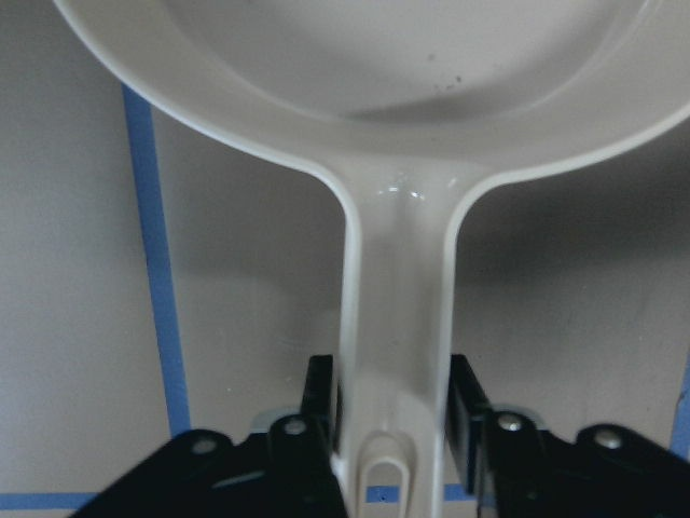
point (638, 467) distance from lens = 96 millimeters.
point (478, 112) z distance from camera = 185 millimeters.
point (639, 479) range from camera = 94 millimeters.
